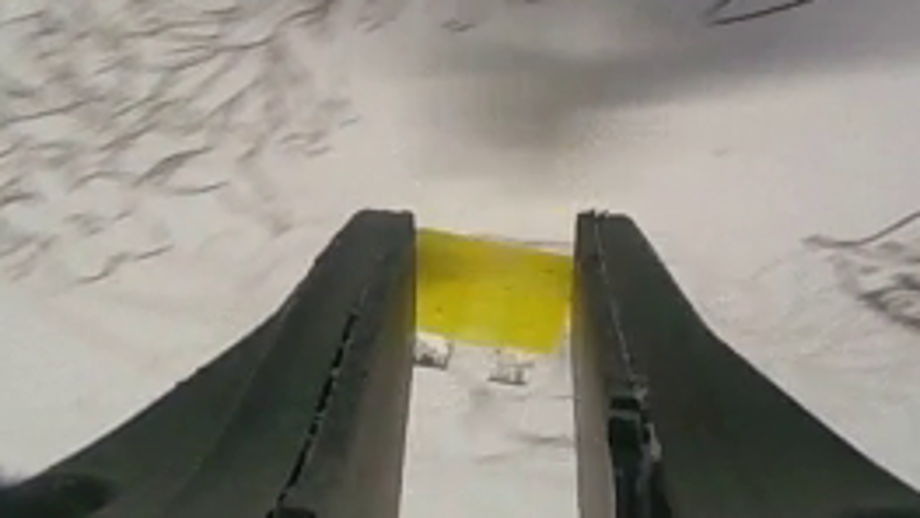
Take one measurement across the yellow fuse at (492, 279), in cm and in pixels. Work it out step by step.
Actual size ~ 1.1 cm
Opposite edges: (482, 341), (498, 244)
Size in the image = sqrt((498 - 482)**2 + (341 - 244)**2) = 98 px
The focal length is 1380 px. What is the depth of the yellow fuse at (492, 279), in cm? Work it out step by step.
Depth = focal length * actual size / size in the image = 1380 * 1.1 / 98 = 15.5 cm
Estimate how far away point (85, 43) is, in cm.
17.1
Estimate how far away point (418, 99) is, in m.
0.17
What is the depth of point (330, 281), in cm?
11.7
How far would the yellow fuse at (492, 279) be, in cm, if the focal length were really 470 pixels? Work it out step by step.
Depth = focal length * actual size / size in the image = 470 * 1.1 / 98 = 5.3 cm
